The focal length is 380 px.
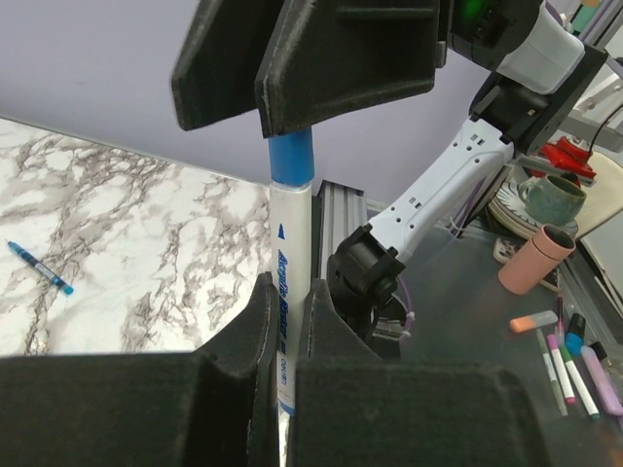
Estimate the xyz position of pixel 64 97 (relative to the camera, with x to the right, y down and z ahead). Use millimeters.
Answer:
(-464, -261, 701)

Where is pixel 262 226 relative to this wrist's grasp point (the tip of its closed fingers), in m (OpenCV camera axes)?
(-0.084, -0.040, 0.520)

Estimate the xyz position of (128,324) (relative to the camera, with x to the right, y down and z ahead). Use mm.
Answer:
(-232, 108, 474)

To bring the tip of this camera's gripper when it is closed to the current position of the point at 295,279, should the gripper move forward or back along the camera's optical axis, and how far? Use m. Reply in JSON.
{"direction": "back", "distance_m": 0.027}

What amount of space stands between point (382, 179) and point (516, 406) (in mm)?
790

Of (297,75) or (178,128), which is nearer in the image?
(297,75)

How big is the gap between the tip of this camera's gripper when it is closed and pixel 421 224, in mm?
353

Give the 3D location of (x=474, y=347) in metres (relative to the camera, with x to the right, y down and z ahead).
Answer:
(0.259, 0.177, 0.612)

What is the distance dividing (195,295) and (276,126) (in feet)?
1.60

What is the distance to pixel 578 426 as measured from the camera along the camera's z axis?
0.56m

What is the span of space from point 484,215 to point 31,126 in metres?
0.95

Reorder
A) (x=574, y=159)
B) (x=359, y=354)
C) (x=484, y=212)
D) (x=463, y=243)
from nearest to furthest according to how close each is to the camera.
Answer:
(x=359, y=354), (x=463, y=243), (x=484, y=212), (x=574, y=159)

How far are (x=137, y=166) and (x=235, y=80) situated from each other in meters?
0.67

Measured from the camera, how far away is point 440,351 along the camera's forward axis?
0.59 meters

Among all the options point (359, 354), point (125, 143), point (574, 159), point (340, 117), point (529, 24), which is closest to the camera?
point (359, 354)

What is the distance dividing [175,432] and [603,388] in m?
0.78

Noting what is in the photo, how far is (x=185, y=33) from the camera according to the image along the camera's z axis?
2.031ft

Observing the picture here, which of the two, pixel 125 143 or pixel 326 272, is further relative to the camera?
pixel 125 143

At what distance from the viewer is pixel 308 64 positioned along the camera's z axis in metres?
0.09

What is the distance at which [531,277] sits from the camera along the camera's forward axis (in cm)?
70.9

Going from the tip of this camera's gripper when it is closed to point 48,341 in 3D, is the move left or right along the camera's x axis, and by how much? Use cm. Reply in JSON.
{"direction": "left", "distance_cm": 29.8}

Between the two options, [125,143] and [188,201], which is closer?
[188,201]

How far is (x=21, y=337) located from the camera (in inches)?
16.79

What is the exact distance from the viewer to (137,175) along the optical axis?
2.186 ft

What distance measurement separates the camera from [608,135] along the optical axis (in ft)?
2.14

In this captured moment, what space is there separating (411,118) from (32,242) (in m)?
0.64

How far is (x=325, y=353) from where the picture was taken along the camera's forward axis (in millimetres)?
77
